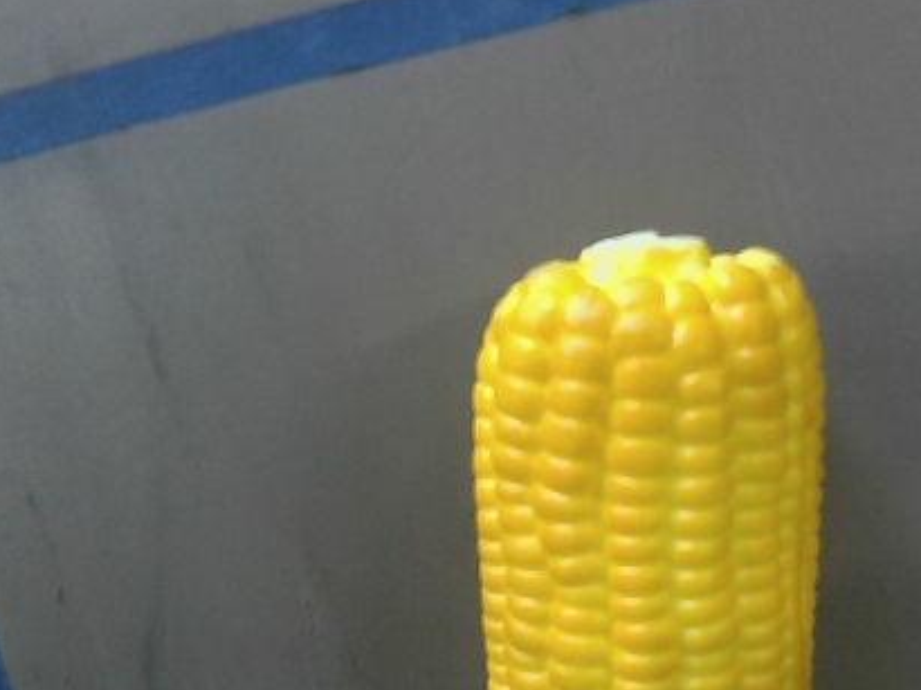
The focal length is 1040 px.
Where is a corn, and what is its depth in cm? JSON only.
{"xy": [650, 637], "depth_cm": 13.5}
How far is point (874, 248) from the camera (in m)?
0.170
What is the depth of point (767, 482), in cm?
13.6
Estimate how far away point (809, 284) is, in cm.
17.1
